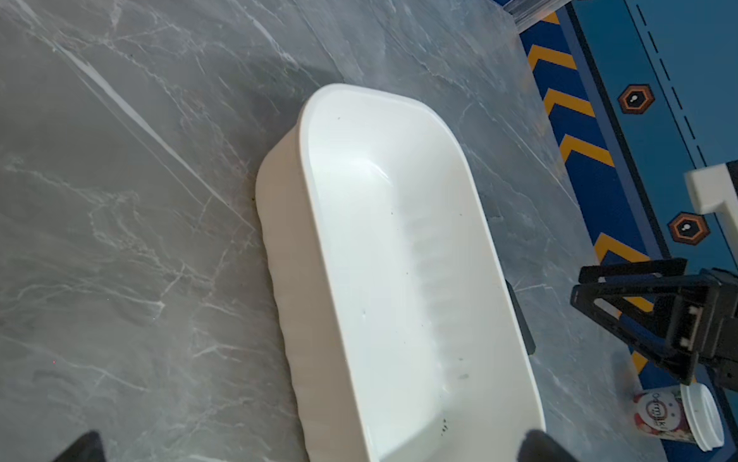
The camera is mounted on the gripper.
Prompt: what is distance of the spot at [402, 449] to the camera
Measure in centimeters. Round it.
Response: Roughly 28 cm

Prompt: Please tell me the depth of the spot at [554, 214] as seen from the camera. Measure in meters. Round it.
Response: Roughly 0.61 m

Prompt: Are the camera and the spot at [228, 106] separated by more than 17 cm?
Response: Yes

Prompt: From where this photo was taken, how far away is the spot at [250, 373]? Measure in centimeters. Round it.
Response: Roughly 22 cm

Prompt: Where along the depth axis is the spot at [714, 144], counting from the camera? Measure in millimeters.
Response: Roughly 657 mm

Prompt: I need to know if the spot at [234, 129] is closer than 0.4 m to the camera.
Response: Yes

